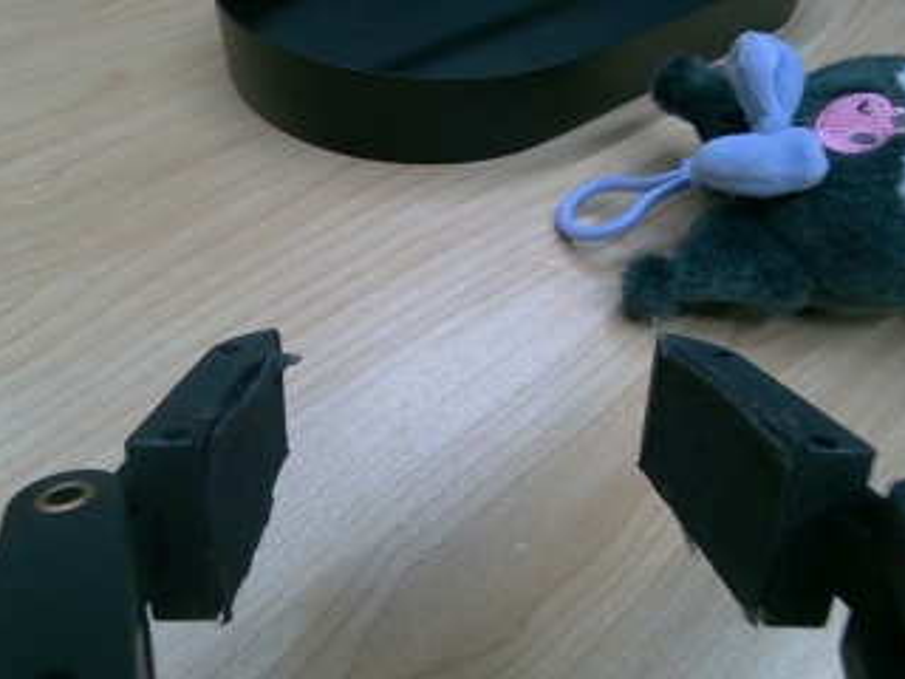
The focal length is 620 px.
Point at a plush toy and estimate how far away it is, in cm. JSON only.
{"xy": [849, 162], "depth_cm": 14.5}
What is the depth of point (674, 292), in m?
0.157
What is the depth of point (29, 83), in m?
0.227
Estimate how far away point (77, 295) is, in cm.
16.5
